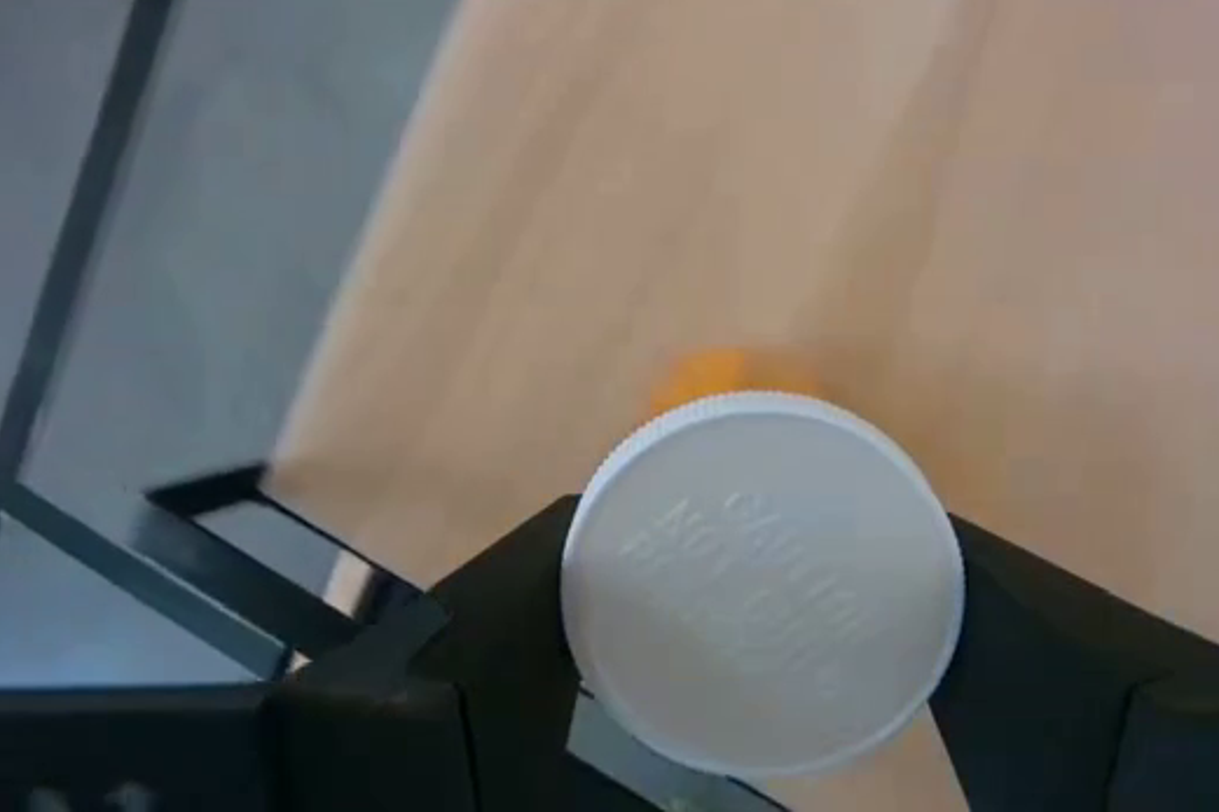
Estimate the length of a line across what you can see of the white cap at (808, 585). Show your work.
Actual size ≈ 4.4 cm
Edge pixels: (562, 585), (962, 585)
Size in the image = 962 − 562 = 400 px
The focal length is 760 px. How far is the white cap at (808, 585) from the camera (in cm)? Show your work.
Depth = focal length × actual size / size in the image = 760 × 4.4 / 400 = 8.4 cm
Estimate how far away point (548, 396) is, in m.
0.157
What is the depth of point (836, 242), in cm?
14.2
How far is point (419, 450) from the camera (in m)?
0.165
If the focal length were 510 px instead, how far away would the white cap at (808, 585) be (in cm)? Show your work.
Depth = focal length × actual size / size in the image = 510 × 4.4 / 400 = 5.6 cm
